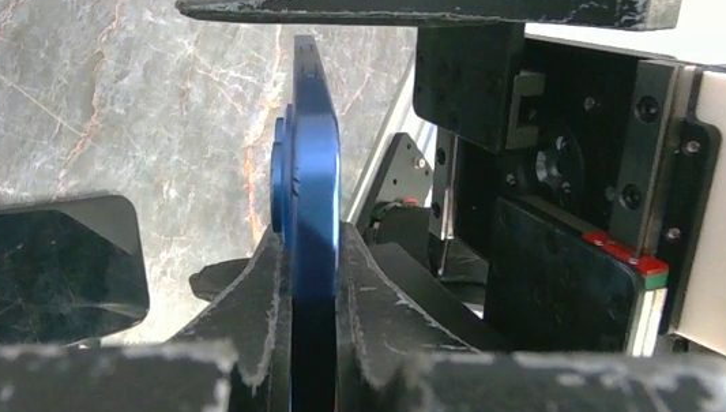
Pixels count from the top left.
The spot at <447, 359> vs the spot at <651, 332>, which is nearer the lens? Answer in JSON.
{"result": "spot at <447, 359>"}
The spot at <17, 64> vs the spot at <386, 233>, which is nearer the lens? Answer in JSON.
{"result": "spot at <17, 64>"}
The spot at <397, 77> vs the spot at <629, 135>, which is nearer the lens? Answer in JSON.
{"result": "spot at <629, 135>"}
Range to the spot at <571, 280>, in metres? Answer in JSON.
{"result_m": 0.151}
